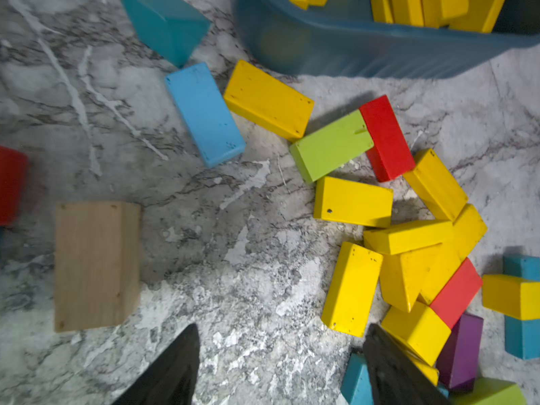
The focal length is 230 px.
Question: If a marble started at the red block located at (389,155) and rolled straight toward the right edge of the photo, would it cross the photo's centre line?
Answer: No.

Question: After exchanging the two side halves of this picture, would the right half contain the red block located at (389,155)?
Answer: No.

